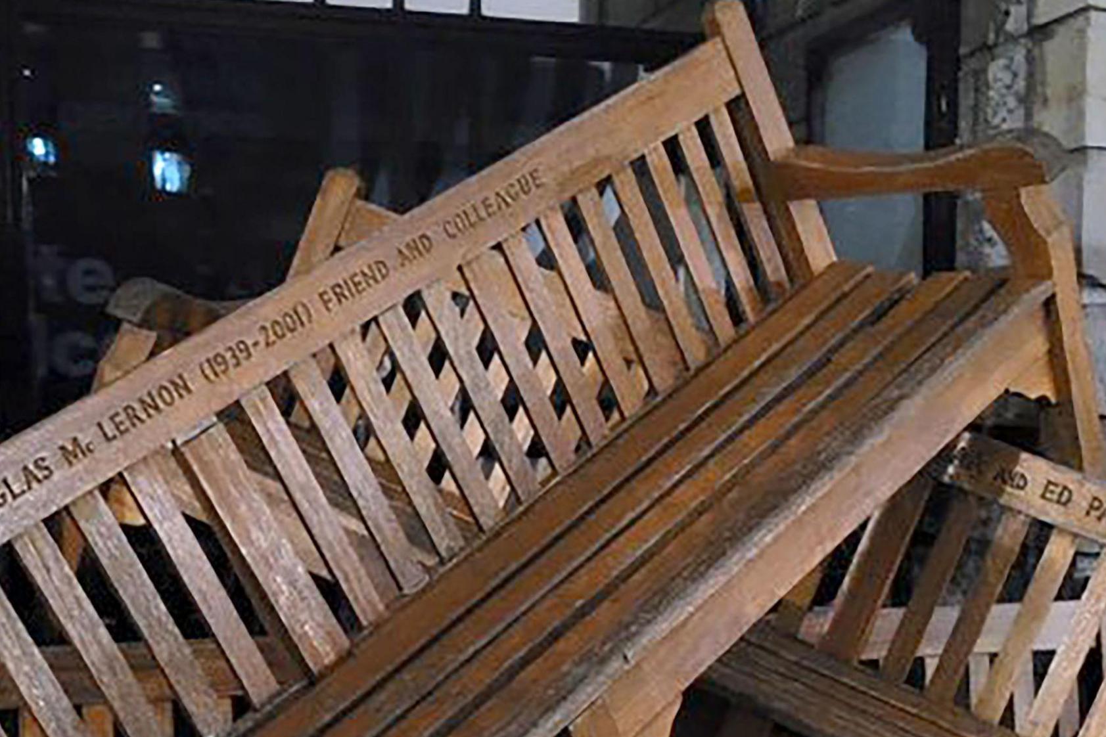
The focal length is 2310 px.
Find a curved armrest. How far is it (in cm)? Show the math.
Location: (919, 169)
Endpoints: (775, 178), (1064, 158)
Size in the image = sqrt((1064 - 775)^2 + (178 - 158)^2) = 290 px
Physical size ≈ 37.0 cm
Depth = focal length * physical size / size in the image = 2310 * 37.0 / 290 = 294.7 cm
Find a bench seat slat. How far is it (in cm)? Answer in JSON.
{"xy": [475, 582], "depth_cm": 286.6}
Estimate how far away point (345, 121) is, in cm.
379.9
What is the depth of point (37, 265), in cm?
361.0
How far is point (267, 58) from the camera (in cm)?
372.8
